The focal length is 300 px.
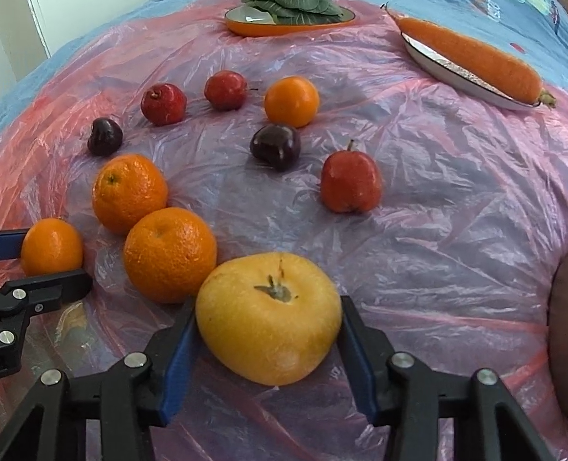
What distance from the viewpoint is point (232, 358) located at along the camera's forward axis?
0.093 m

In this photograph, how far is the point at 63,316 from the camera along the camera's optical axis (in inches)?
4.74

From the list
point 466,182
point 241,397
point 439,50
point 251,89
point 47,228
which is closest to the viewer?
point 241,397

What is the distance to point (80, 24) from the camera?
0.637m

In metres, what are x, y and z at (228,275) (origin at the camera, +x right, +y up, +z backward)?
(-0.019, -0.015, -0.101)

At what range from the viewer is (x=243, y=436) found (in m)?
0.095

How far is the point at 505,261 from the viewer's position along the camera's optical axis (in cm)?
13.2

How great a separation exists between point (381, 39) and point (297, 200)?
254mm

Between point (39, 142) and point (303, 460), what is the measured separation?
0.272 meters

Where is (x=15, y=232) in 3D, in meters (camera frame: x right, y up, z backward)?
(-0.159, -0.002, -0.125)

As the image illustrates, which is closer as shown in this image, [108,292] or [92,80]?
[108,292]

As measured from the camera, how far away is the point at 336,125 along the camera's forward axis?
0.629 ft

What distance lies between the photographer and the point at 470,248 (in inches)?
5.39

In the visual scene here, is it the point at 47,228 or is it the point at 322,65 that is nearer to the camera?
the point at 47,228

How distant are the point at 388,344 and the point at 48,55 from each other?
108.9 cm

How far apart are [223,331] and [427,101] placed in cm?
21.9

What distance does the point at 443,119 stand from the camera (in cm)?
18.8

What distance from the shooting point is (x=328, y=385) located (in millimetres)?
106

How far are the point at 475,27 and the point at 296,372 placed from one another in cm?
70.5

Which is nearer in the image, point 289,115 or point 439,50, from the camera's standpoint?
point 289,115

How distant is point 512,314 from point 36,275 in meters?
0.254

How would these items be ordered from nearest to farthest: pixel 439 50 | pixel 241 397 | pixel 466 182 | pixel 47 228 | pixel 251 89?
pixel 241 397
pixel 47 228
pixel 466 182
pixel 251 89
pixel 439 50

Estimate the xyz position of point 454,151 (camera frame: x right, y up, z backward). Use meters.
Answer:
(0.111, 0.050, -0.167)
